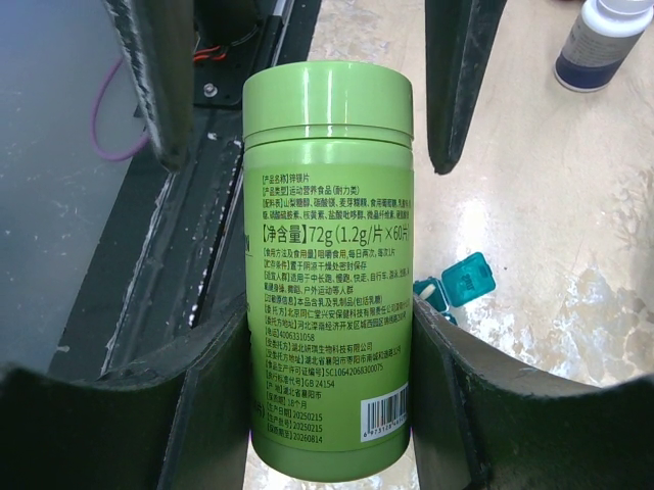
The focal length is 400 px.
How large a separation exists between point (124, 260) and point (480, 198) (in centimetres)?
31.4

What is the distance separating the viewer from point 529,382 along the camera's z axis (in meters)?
0.068

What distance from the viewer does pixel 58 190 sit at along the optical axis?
392 millimetres

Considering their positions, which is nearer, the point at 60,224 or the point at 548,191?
the point at 548,191

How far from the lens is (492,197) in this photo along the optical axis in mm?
336

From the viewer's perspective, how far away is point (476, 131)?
0.360 m

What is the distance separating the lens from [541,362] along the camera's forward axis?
286 mm

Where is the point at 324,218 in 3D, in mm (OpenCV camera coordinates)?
(-3, -8, 95)

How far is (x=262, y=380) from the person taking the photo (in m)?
0.107

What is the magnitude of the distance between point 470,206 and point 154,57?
28.4cm

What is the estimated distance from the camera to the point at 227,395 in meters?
0.094

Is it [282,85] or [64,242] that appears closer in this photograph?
[282,85]

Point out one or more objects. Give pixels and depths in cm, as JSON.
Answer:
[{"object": "bottle", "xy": [327, 265], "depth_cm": 9.6}]

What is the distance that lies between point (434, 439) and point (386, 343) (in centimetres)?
2.5

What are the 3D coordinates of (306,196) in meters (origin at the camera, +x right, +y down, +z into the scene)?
(-0.007, -0.013, 0.095)

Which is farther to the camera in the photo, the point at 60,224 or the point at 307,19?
the point at 307,19

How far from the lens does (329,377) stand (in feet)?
0.325

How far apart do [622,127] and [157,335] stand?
431 mm
